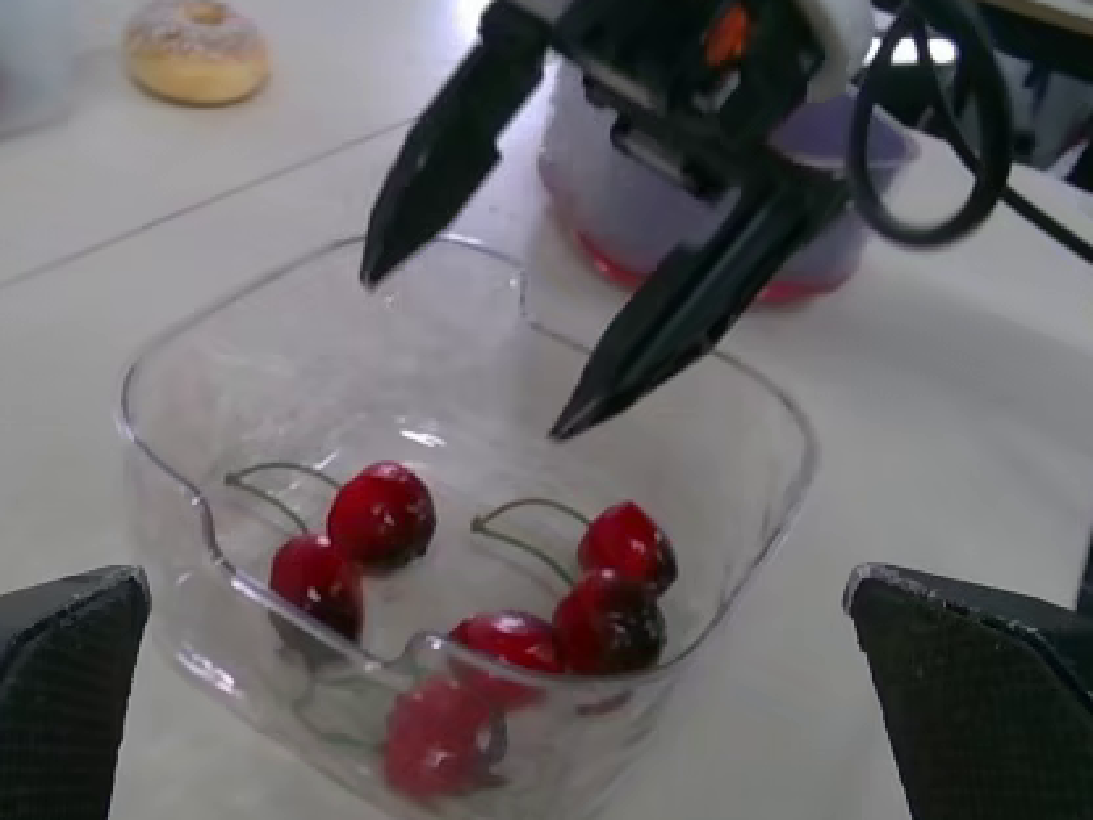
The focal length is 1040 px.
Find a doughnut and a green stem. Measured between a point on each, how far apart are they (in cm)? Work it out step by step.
Doughnut: at (198, 51), depth ≈ 53.5 cm
Green stem: at (232, 482), depth ≈ 32.2 cm
Gap across the image ≈ 23.9 cm
Depth gap = 53.5 - 32.2 = 21.3 cm
Total distance = √(gap across the image² + depth gap²) = √(23.9² + 21.3²) = 32.0 cm
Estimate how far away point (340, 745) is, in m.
0.26
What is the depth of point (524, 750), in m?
0.25
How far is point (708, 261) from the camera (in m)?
0.22
